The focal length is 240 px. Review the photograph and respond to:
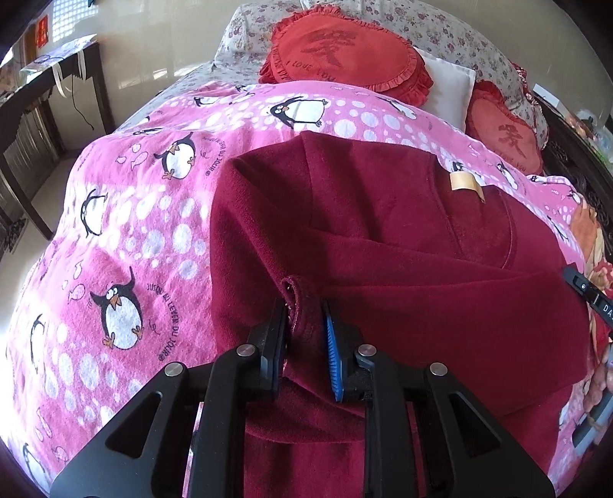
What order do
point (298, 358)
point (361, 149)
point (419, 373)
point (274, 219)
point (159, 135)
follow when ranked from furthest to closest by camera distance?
point (159, 135) > point (361, 149) > point (274, 219) > point (298, 358) > point (419, 373)

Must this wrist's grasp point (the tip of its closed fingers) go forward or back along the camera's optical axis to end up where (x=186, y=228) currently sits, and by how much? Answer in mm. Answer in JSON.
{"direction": "forward", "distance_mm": 25}

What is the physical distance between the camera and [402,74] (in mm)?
389

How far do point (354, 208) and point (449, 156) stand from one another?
0.166 meters

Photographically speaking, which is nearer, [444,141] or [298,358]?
[298,358]

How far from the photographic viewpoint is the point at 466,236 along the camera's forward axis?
150mm

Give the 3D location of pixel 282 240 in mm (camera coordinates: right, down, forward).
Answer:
(-11, -5, 120)

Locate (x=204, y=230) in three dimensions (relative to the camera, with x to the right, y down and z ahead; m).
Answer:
(-0.070, -0.014, 0.157)

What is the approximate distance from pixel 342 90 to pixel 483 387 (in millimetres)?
304

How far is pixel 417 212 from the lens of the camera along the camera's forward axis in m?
0.148

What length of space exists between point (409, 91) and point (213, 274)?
0.557 meters

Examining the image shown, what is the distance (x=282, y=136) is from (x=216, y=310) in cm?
14.3

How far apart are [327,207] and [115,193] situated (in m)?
0.194

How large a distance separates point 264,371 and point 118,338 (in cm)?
11.8

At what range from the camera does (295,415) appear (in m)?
0.102

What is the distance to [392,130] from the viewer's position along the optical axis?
0.190m

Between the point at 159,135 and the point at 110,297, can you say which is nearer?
the point at 110,297

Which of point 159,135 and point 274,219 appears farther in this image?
point 159,135

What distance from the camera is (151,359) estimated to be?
11.4 cm

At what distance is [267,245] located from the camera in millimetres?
114

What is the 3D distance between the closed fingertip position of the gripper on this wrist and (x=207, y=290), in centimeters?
6.5

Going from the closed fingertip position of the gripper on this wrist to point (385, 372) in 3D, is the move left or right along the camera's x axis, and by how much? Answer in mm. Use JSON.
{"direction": "right", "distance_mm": 27}

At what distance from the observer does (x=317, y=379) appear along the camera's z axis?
0.098 metres

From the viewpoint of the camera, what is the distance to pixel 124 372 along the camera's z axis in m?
0.103

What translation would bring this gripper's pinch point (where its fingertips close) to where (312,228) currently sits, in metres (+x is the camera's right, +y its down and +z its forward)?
(0.006, -0.048, 0.007)

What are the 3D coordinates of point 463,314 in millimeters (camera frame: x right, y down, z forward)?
(108, 43, 129)

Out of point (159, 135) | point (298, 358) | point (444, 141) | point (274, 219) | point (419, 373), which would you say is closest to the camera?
point (419, 373)
